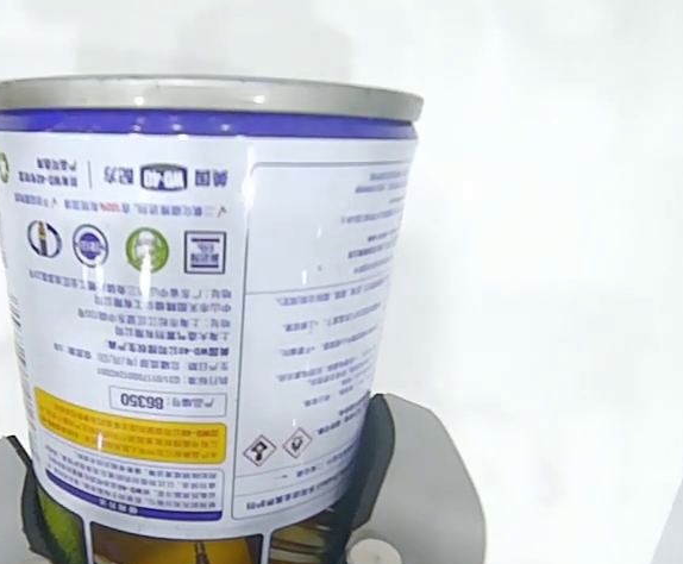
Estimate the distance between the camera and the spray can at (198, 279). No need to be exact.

Maybe 68 millimetres.

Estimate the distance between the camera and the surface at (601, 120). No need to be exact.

Maybe 164 millimetres.

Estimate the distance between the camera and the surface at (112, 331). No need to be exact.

Maybe 68 millimetres.

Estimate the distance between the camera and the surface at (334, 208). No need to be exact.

Maybe 74 millimetres.

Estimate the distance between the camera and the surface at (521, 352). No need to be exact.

Maybe 182 millimetres.

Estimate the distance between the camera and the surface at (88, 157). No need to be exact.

Maybe 63 millimetres.

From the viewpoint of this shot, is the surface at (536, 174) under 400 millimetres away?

yes

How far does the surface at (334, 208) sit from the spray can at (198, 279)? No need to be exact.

Around 19 millimetres.

